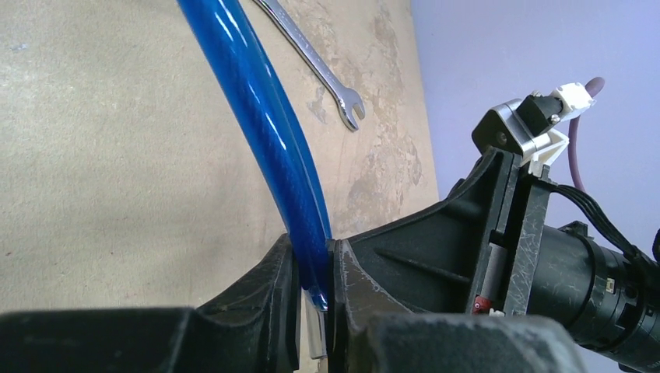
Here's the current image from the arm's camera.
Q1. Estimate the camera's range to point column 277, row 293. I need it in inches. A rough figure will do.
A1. Approx. 3 in

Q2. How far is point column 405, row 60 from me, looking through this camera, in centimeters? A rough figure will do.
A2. Approx. 58 cm

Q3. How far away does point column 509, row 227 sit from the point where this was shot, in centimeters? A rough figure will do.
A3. Approx. 17 cm

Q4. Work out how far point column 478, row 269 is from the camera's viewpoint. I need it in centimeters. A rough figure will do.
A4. Approx. 16 cm

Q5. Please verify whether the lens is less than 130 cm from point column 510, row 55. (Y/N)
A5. Y

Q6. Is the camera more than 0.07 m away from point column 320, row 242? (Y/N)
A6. Y

